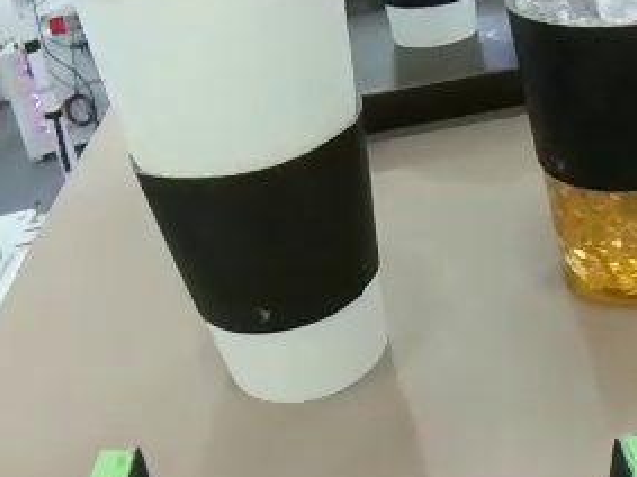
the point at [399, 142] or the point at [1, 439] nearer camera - The point at [1, 439]
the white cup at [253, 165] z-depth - 0.23 m
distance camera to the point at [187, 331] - 0.33 m
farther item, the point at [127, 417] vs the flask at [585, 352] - Not visible
